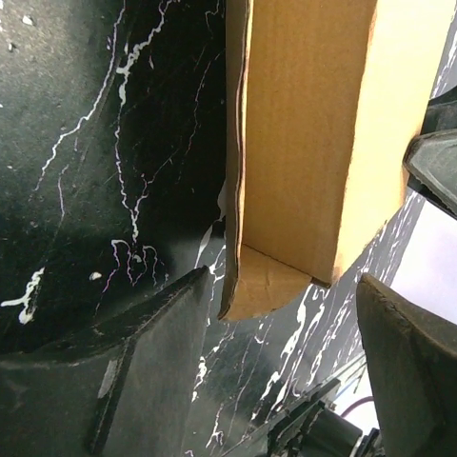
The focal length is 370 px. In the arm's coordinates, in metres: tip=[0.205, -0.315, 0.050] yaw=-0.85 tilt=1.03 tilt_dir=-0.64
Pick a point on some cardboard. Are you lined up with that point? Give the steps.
Cardboard: at (331, 76)
Where the gripper would land if it went straight down: (280, 278)
Offset right in the picture ~ 0.010 m
Offset up in the picture ~ 0.076 m
Picture right, in the arm's axes = (cos(yaw), sin(yaw)) = (cos(-0.85), sin(-0.85)) = (0.660, -0.751)
Picture up, in the arm's axes = (-sin(yaw), cos(yaw)) = (0.751, 0.660)
Move = offset right * picture right + offset up * picture up = 0.010 * (0.660, -0.751) + 0.076 * (0.751, 0.660) = (0.064, 0.043) m
Target = tip + move = (0.205, -0.315) + (0.064, 0.043) = (0.269, -0.272) m
Length of the move = sqrt(0.064**2 + 0.043**2) = 0.077 m
Lined up (within 0.02 m)? 0.077 >= 0.02, so no
